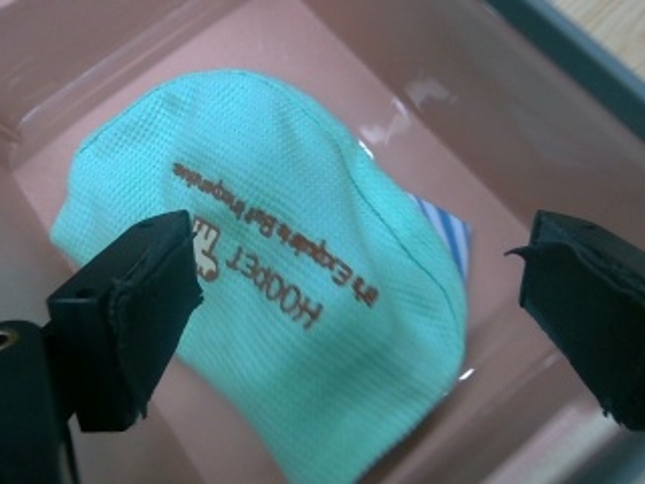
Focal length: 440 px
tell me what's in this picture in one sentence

a turquoise fabric item with brown printing lies in a pinkish bin, with black gripper fingers on either side.

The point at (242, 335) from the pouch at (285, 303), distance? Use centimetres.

2.0 cm

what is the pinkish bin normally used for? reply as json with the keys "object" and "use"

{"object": "pinkish bin", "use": "holding or storing things"}

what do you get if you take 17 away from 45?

it's 28

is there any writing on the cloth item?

yes, there's writing printed on it.

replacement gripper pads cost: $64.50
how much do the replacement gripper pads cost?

they cost $64.50.

